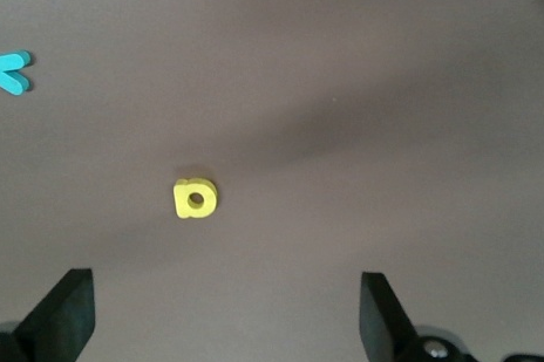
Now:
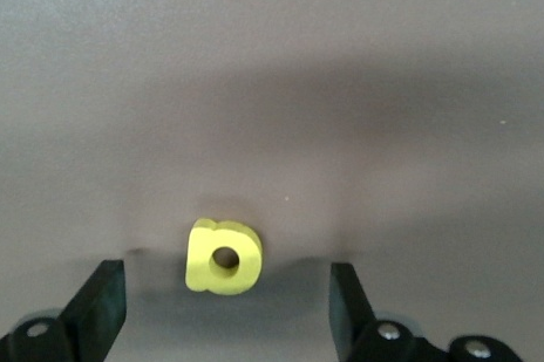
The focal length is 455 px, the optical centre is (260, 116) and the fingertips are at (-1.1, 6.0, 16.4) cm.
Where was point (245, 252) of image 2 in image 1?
[206, 193]
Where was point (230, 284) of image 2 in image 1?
[202, 210]
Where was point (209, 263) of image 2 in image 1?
[187, 201]
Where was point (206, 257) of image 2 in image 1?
[185, 198]
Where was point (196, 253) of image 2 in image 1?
[179, 198]
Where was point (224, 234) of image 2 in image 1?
[193, 186]
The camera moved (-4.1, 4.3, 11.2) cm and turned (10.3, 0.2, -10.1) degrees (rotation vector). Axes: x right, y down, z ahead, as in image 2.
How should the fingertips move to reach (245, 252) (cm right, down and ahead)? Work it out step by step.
Same point in image 1: (206, 193)
Lens distortion: small
Without the rotation = (206, 193) rotated by (-10.3, -0.2, 10.1) degrees = (181, 269)
Shift in x = 181 - 245 = -64 px
Pixels from centre = 181 - 260 = -79 px
Depth = (focal length * move right - pixels from centre * move ahead) / shift = (455 * (-4.1) - (-79) * 11.2) / (-64) = (-1865.5 - (-884.8)) / (-64) = -980.7 / (-64) = 15.3 cm
Right of the camera = (x - centre x) * depth / focal length = (245 - 260) * 15.3 / 455 = -0.5 cm
Down from the camera = (y - centre y) * depth / focal length = (252 - 116) * 15.3 / 455 = 4.6 cm
Offset = (right, down, depth) - fingertips = (-0.5, 4.6, 15.3) - (-1.1, 6.0, 16.4) = (0.6, -1.4, -1.1) cm
Between the fingers? maybe
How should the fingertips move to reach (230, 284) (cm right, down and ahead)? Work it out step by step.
Same point in image 1: (202, 210)
Lens distortion: small
Without the rotation = (202, 210) rotated by (-10.3, -0.2, 10.1) degrees = (173, 286)
Shift in x = 173 - 230 = -57 px
Pixels from centre = 173 - 260 = -87 px
Depth = (focal length * move right - pixels from centre * move ahead) / shift = (455 * (-4.1) - (-87) * 11.2) / (-57) = (-1865.5 - (-974.4)) / (-57) = -891.1 / (-57) = 15.6 cm
Right of the camera = (x - centre x) * depth / focal length = (230 - 260) * 15.6 / 455 = -1.0 cm
Down from the camera = (y - centre y) * depth / focal length = (284 - 116) * 15.6 / 455 = 5.8 cm
Offset = (right, down, depth) - fingertips = (-1.0, 5.8, 15.6) - (-1.1, 6.0, 16.4) = (0.1, -0.2, -0.8) cm
Between the fingers? yes
